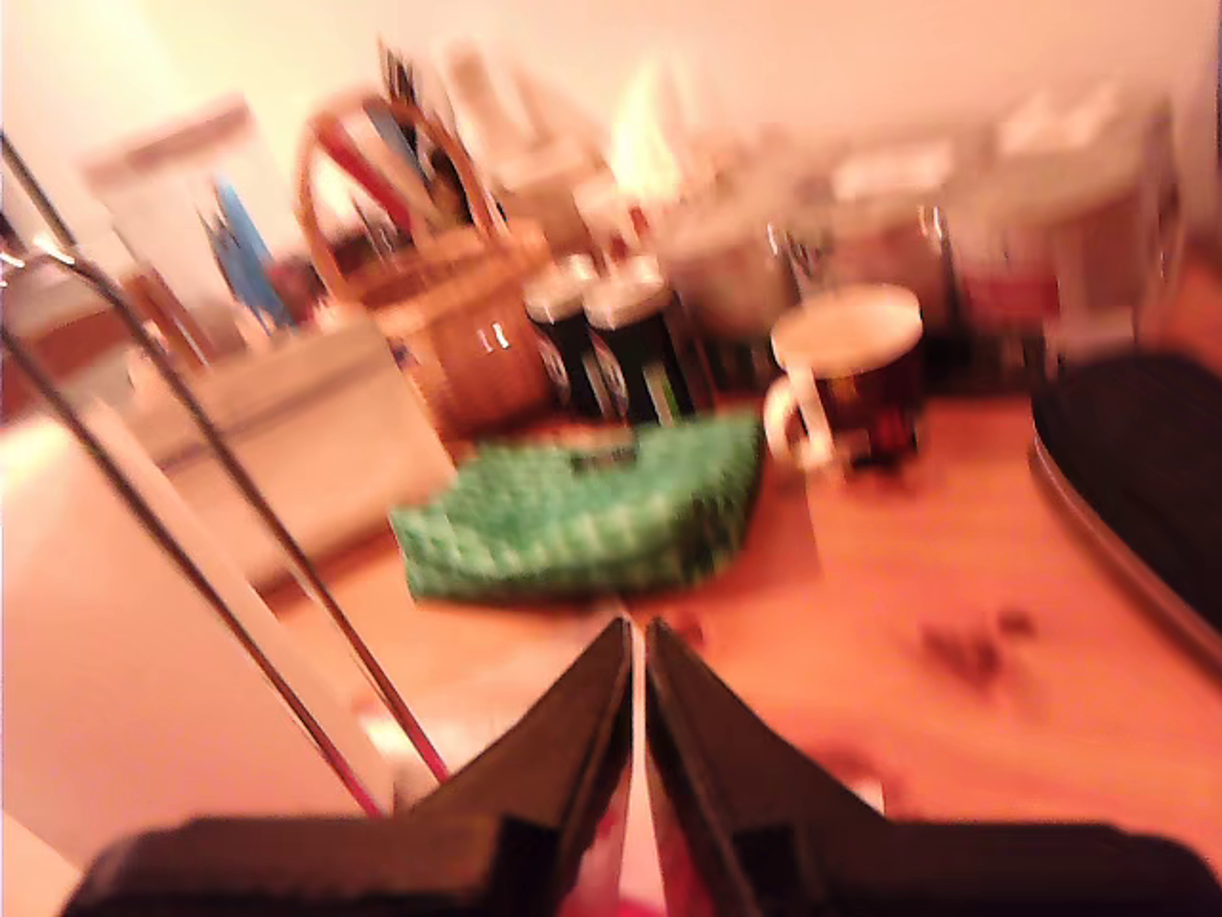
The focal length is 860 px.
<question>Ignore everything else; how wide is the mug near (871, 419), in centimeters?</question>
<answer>~7.5 centimeters.</answer>
